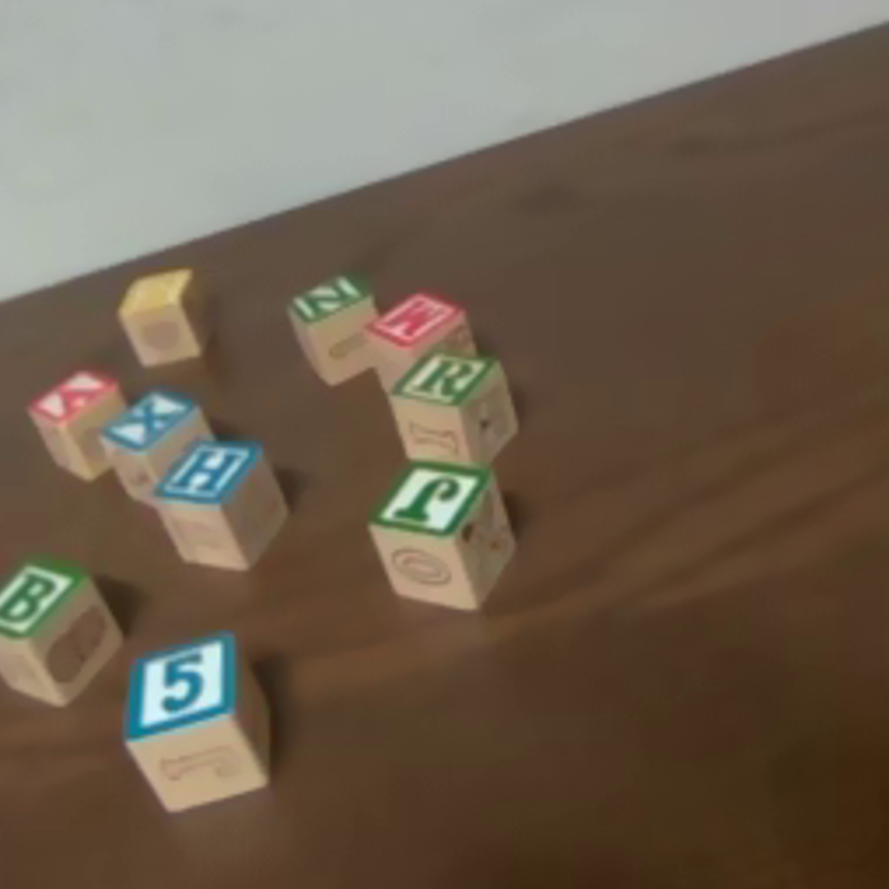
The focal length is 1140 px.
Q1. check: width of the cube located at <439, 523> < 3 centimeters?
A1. no

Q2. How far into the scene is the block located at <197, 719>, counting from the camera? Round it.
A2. 11 inches

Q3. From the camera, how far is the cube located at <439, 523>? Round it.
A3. 13 inches

